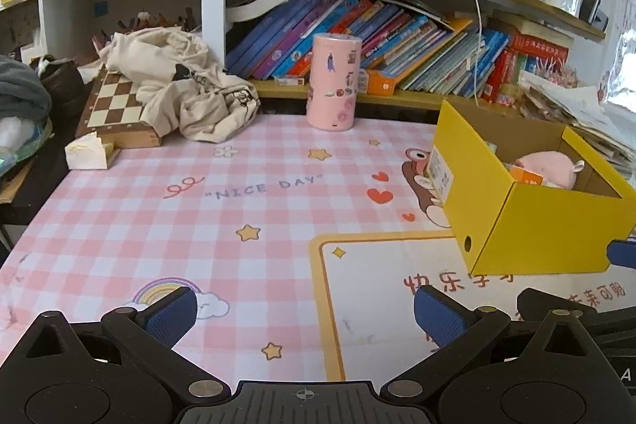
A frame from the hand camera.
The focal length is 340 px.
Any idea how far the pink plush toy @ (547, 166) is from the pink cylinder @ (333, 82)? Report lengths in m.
It's about 0.363 m.
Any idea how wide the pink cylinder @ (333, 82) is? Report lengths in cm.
Close to 8.9 cm.
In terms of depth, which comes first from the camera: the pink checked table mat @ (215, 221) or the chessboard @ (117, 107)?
The pink checked table mat is in front.
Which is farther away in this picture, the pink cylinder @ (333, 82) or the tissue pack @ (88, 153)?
The pink cylinder sits farther back.
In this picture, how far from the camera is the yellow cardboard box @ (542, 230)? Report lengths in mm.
Somewhere near 286 mm.
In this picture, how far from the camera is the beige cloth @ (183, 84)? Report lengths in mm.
Estimated at 488 mm.
